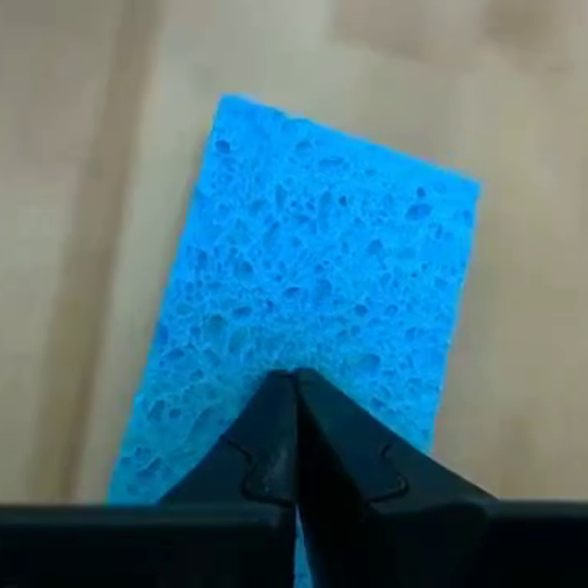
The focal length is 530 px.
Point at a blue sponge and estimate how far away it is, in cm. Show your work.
Pixel: (316, 278)
Endpoints: (165, 296), (444, 374)
Size in pixels = sqrt((444 - 165)**2 + (374 - 296)**2) = 290 px
True size ~ 6.1 cm
Depth = focal length * true size / size in pixels = 530 * 6.1 / 290 = 11.1 cm
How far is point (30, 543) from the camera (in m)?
0.04
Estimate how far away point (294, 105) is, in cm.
12.9
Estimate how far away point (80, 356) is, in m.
0.11
